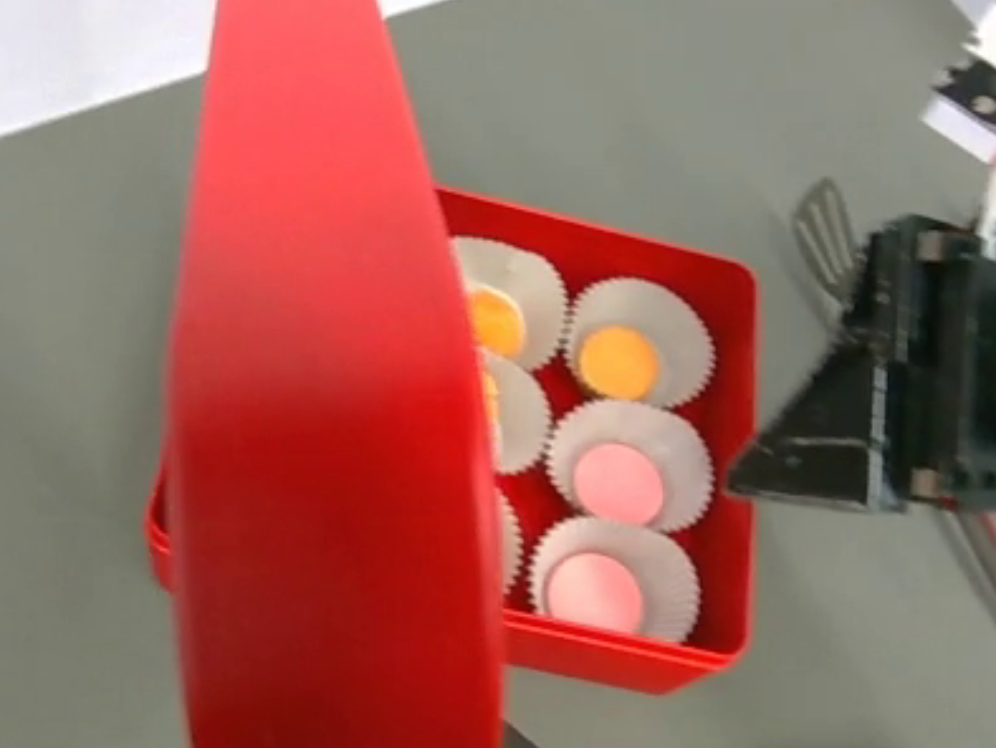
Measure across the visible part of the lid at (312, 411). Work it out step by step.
Real size ≈ 1.7 cm
Endpoints: (168, 418), (481, 403)
Size in pixels = √((481 - 168)² + (418 - 403)²) = 313 px
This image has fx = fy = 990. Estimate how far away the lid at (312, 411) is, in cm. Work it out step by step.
Depth = focal length × real size / size in pixels = 990 × 1.7 / 313 = 5.4 cm
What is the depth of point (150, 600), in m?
0.430
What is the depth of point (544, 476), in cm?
46.6
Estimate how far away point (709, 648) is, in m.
0.424
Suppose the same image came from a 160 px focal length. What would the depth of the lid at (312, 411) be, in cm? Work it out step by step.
Depth = focal length × real size / size in pixels = 160 × 1.7 / 313 = 0.9 cm
